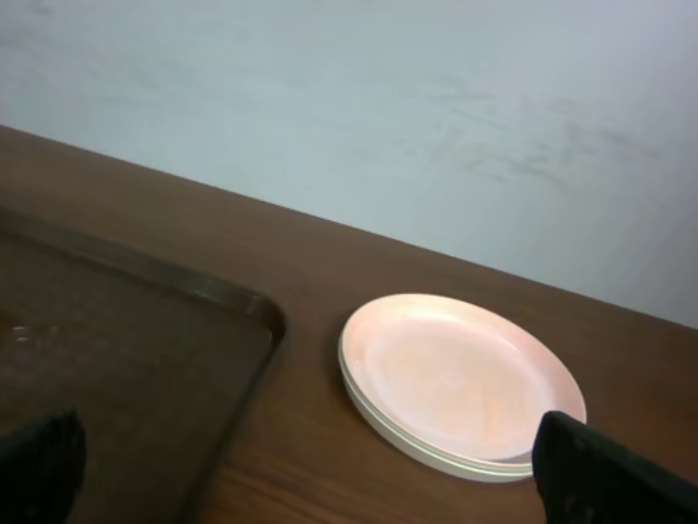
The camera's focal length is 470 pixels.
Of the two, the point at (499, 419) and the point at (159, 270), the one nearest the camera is the point at (499, 419).
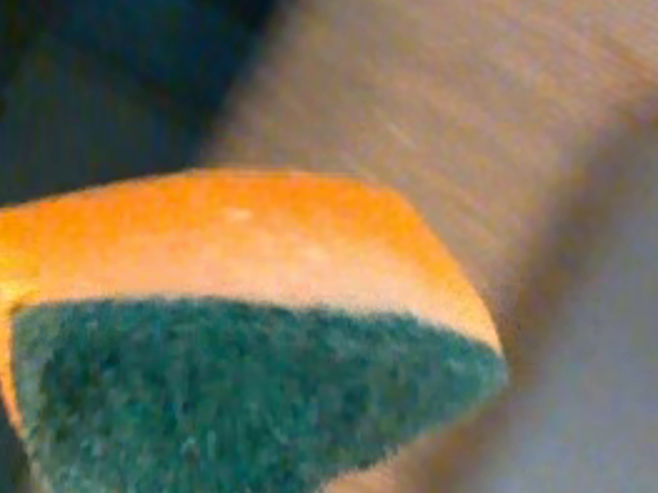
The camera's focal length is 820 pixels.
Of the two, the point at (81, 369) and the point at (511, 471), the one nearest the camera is the point at (81, 369).
